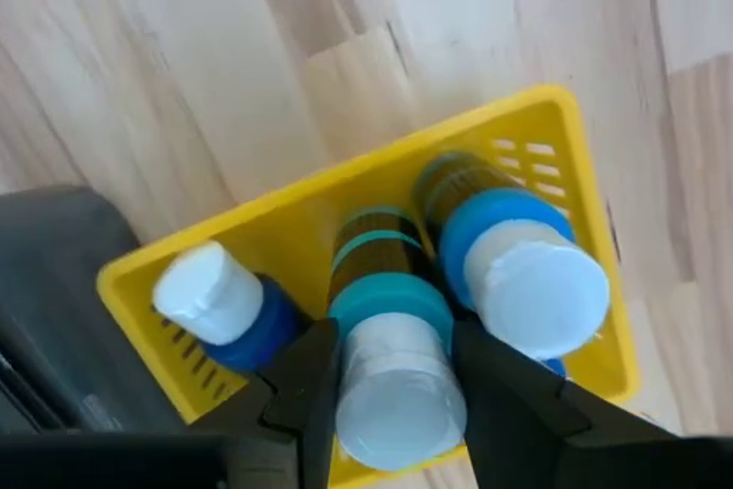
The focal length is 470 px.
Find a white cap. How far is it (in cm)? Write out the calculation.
Pixel: (207, 292)
Endpoints: (171, 263), (249, 327)
Size in the image = √((249 − 171)² + (327 − 263)²) = 101 px
Actual size ≈ 3.1 cm
Distance from the camera = focal length × actual size / size in the image = 470 × 3.1 / 101 = 14.4 cm
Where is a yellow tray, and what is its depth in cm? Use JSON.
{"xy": [290, 258], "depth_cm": 20.2}
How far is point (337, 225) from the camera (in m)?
0.20
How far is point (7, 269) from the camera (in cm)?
12.8
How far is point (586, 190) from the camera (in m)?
0.14
